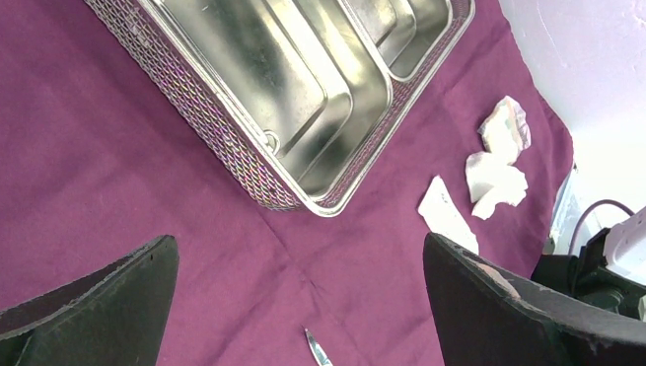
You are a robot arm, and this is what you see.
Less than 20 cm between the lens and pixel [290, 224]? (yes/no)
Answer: no
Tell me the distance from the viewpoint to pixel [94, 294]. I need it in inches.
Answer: 3.5 in.
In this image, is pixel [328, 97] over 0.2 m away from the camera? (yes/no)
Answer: yes
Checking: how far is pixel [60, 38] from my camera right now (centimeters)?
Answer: Close to 25.7 cm.
